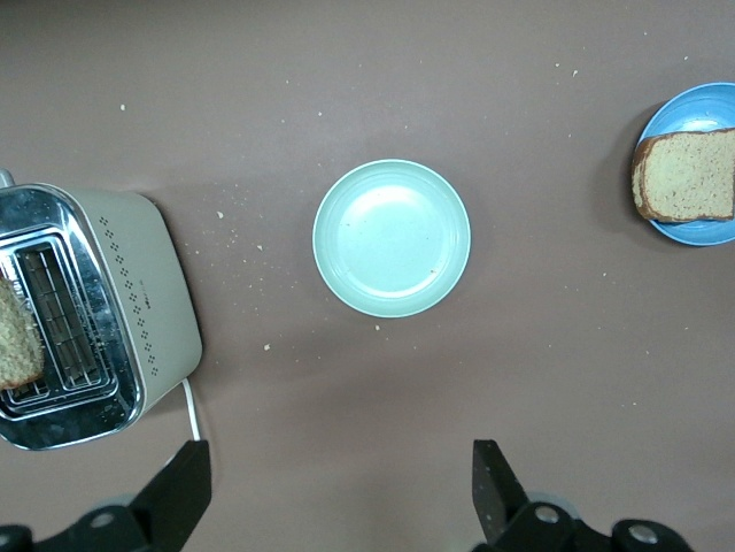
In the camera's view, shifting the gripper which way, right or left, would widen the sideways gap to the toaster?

right

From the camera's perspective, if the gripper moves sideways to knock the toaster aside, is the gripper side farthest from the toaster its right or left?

right

